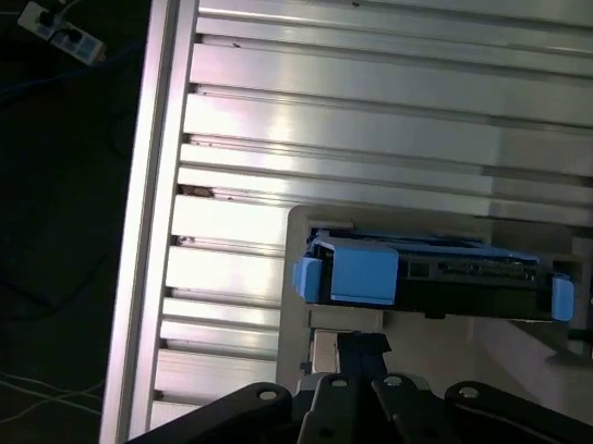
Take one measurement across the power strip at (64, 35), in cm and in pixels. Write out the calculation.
True size ≈ 24.2 cm
Opposite edges: (23, 12), (103, 58)
Apparent size = √((103 - 23)² + (58 - 12)²) = 92 px
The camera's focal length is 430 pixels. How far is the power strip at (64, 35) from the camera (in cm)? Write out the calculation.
Depth = focal length · true size / apparent size = 430 · 24.2 / 92 = 113.1 cm
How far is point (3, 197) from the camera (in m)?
1.125
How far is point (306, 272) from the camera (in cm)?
17.2
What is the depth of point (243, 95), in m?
0.342
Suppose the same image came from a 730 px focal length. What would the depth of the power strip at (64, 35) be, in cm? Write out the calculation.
Depth = focal length · true size / apparent size = 730 · 24.2 / 92 = 192.0 cm
